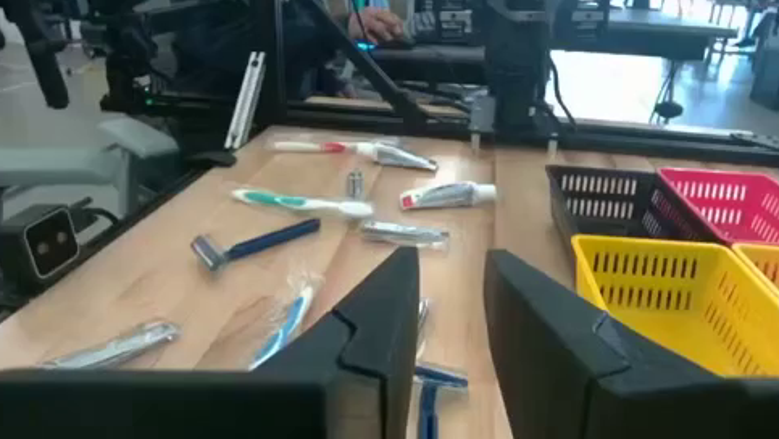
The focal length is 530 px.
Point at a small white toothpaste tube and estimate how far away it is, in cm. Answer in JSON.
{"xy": [460, 192], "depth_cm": 54.5}
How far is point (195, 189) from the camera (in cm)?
56.4
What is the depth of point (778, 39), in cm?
408.5
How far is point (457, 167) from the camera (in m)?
0.658
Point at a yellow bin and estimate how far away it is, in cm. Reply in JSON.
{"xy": [679, 288], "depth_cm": 37.6}
